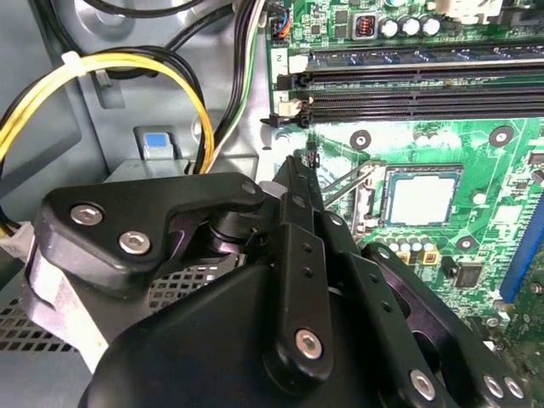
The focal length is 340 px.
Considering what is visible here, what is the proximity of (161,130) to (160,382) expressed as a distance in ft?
0.566

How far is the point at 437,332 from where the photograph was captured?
0.098 m

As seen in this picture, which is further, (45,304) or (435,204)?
(435,204)

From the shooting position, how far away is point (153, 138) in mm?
204

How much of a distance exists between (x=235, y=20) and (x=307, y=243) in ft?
0.391

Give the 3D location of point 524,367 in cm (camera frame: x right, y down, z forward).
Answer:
(16.8, 11.1, 22.2)

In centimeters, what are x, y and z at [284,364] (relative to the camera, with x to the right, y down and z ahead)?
(0.2, 2.9, 6.0)

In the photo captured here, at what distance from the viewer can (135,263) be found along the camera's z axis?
0.068 m

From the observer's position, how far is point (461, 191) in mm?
201

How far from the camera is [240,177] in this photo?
0.120 m

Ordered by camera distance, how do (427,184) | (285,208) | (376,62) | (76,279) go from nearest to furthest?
1. (76,279)
2. (285,208)
3. (376,62)
4. (427,184)

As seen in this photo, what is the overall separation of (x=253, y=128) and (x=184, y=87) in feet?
0.221

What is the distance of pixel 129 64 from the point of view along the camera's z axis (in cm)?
11.9

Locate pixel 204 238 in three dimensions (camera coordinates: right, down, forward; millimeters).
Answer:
(-23, 13, 114)

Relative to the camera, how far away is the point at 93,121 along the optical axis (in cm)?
20.2

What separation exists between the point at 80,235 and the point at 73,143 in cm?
14.6

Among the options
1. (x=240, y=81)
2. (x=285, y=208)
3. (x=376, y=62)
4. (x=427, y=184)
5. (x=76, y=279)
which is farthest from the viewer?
(x=427, y=184)

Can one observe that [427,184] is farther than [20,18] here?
Yes

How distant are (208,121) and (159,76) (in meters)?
0.056

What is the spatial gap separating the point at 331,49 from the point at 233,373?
0.482ft

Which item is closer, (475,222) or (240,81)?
(240,81)

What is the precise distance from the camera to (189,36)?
0.172 m

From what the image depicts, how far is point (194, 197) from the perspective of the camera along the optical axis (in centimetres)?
9.6
